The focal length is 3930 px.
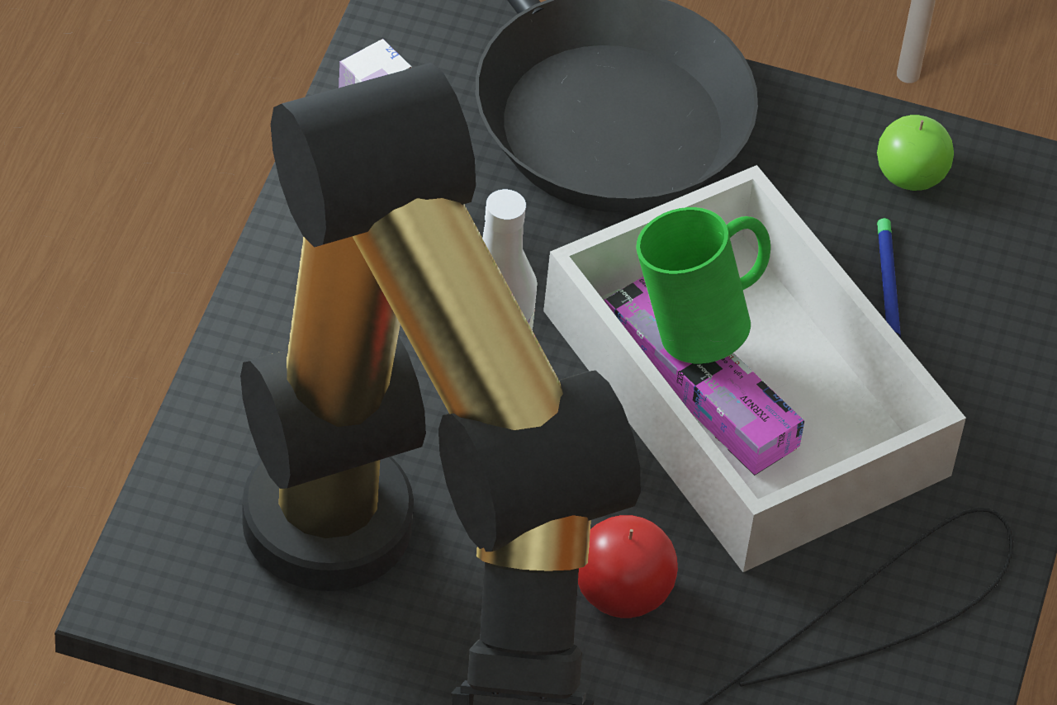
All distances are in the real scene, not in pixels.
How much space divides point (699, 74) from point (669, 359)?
1.134ft

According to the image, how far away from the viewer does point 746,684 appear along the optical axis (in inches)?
117.95

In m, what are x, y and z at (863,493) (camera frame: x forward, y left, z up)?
(3.079, -0.263, -0.110)

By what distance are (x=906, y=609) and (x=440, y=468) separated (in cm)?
38.3

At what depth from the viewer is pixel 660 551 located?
117.70 inches

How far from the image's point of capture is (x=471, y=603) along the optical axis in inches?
119.23

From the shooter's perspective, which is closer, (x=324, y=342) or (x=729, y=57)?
(x=324, y=342)

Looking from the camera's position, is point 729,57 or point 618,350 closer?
point 618,350

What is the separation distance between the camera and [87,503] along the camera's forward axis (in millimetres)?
4234

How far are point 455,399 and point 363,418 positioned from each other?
8.89 inches

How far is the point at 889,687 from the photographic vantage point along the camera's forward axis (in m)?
3.01

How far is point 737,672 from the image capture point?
9.858 feet

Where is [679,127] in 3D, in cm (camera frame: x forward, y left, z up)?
(335.3, -12.9, 19.2)

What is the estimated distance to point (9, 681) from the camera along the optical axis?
4082 mm

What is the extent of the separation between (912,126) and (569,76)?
0.996 feet

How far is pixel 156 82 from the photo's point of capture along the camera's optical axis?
15.185ft

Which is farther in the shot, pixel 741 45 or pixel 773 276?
pixel 741 45

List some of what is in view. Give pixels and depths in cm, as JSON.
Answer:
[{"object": "box", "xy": [715, 390], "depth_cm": 312.9}, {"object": "pen", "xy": [888, 275], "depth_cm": 325.4}]
